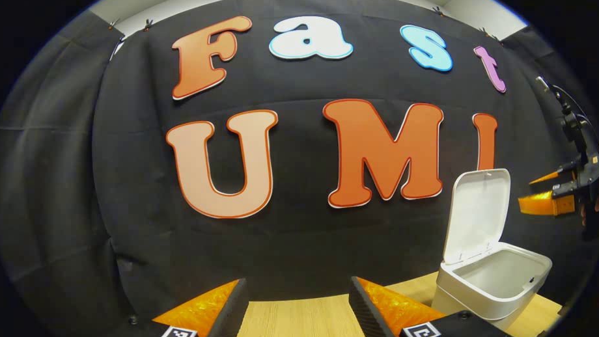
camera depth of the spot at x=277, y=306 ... 53 centimetres
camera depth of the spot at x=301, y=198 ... 53 centimetres
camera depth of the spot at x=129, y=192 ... 43 centimetres
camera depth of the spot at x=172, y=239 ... 52 centimetres
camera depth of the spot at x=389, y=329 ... 6 centimetres
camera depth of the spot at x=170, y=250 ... 52 centimetres
